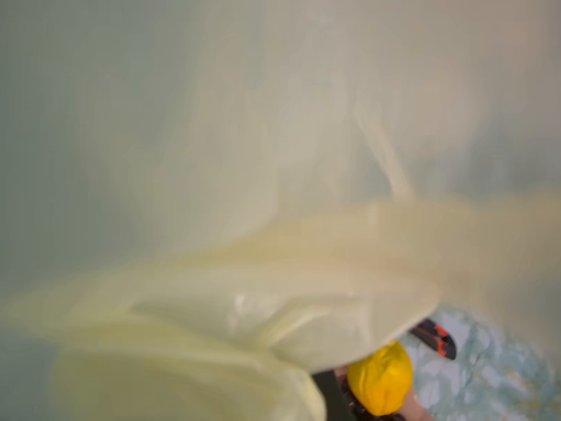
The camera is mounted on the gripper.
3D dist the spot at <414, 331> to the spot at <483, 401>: 146 mm
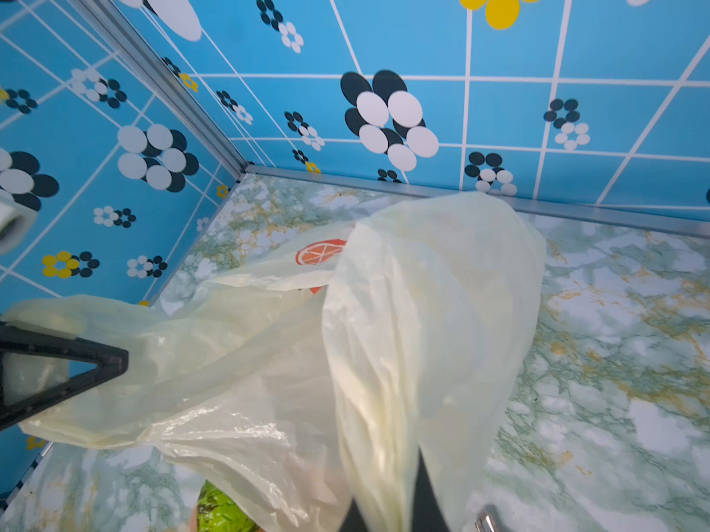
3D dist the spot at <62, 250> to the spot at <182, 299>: 205 mm
